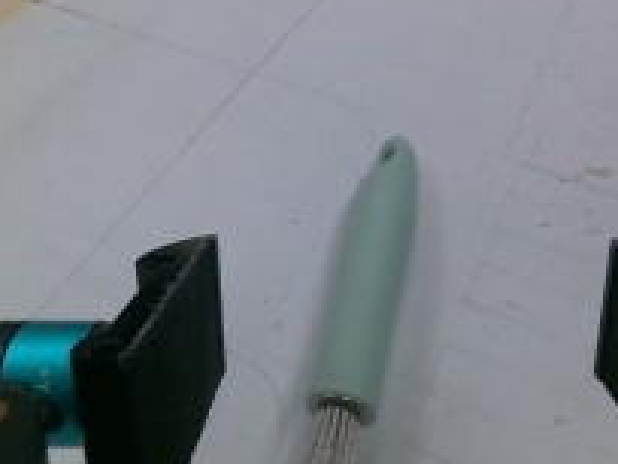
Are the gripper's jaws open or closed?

The gripper's jaws are open.

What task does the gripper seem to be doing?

It seems to be getting ready to pick up the utensil with the green handle, or to have just let go of it.

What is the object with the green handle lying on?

It is lying on a white surface with faint lines and marks.

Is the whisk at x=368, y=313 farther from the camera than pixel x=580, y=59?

no

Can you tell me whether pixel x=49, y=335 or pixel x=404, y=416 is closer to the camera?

pixel x=49, y=335

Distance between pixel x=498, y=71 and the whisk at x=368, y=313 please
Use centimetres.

17.2

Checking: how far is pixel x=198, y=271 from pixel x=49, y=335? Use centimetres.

2.3

